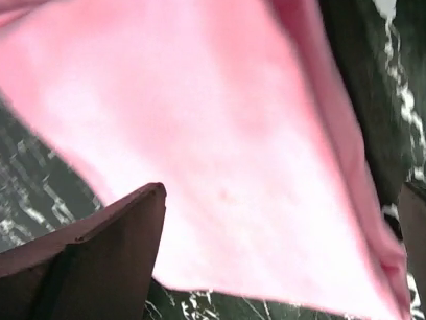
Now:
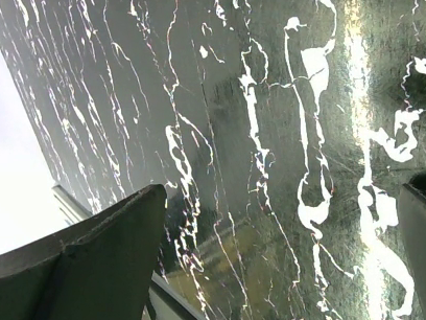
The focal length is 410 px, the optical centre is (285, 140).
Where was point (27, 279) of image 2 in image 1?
on the gripper
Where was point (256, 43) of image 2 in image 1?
hidden
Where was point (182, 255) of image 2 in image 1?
[190, 313]
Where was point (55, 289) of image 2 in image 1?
on the gripper
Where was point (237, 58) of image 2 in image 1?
hidden
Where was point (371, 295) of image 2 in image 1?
hidden
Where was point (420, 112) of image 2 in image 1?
hidden
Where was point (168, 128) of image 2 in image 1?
hidden
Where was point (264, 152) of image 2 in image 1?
hidden
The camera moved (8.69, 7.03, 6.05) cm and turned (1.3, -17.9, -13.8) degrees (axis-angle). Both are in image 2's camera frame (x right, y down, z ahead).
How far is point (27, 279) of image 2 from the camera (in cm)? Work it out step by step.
Match in image 1: it moves with the camera, so can't triangulate
Depth ≈ 7.0 cm
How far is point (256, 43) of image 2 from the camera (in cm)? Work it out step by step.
Match in image 1: hidden, so can't triangulate
Depth ≈ 18.2 cm
